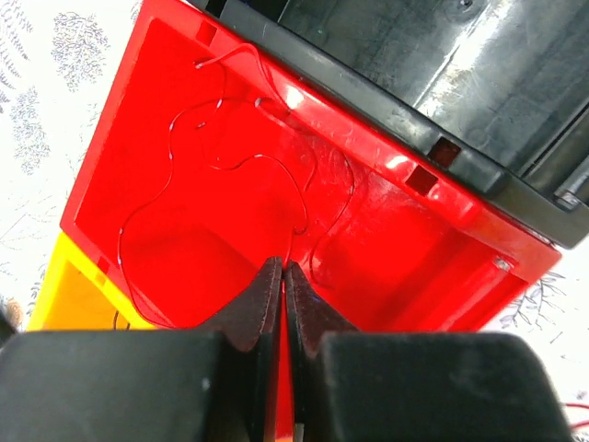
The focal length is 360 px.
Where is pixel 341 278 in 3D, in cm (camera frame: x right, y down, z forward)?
(3.0, 3.0, 20.0)

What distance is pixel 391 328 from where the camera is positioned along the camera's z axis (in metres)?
0.186

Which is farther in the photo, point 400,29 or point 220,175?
point 220,175

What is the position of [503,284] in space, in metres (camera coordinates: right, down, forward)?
(0.081, 0.022, 0.134)

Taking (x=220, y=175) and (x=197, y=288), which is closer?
(x=197, y=288)

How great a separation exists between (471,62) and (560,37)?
3.2 cm

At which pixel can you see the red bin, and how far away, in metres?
[167, 138], 0.179 metres

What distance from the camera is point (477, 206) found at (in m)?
0.100

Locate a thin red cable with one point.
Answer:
(259, 156)

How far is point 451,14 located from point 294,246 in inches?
5.34

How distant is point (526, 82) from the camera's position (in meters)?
0.150

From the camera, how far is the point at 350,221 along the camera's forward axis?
193mm

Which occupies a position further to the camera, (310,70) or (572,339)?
(572,339)

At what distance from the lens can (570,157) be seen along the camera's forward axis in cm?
14.5

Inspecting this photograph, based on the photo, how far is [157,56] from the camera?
0.145 meters

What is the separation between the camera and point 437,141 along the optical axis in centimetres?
9.9

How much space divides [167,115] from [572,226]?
167mm

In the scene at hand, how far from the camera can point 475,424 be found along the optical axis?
0.095ft

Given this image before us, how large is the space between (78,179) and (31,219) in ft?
0.665
